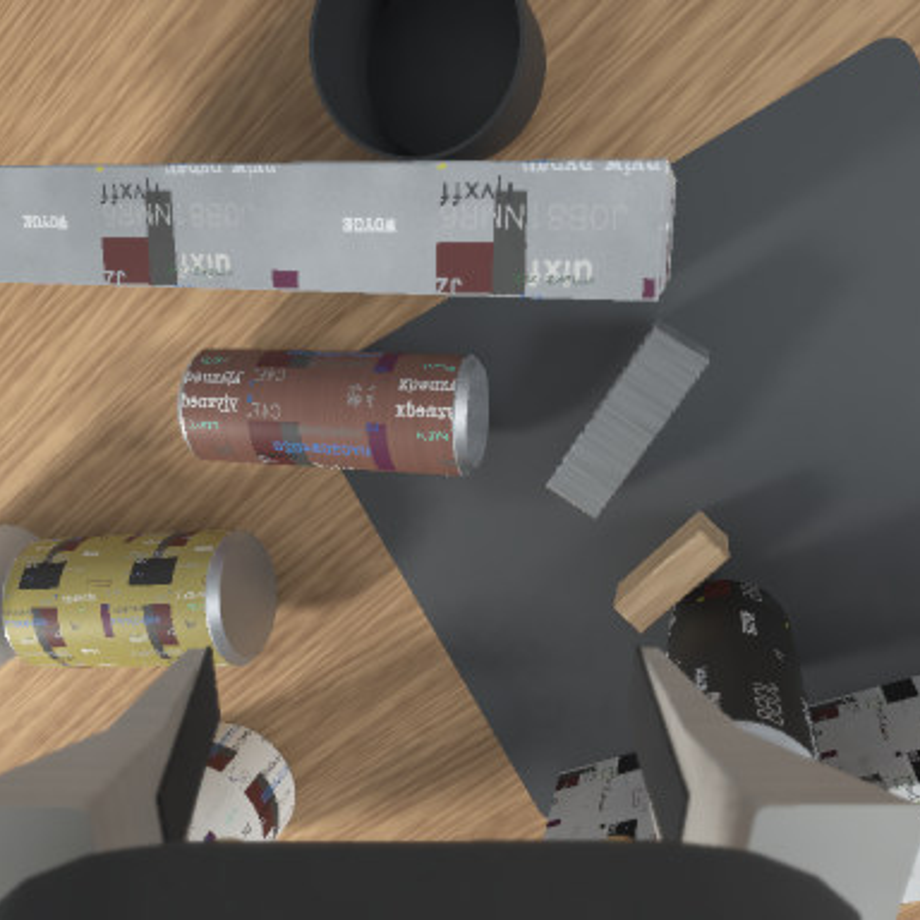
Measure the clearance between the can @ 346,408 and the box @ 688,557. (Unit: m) 0.085 m
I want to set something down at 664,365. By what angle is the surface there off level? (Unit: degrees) 0 deg
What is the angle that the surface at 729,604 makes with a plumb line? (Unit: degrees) 0 deg
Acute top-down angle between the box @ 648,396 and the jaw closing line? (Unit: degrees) 59 deg
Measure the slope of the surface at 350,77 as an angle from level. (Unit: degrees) 88 deg
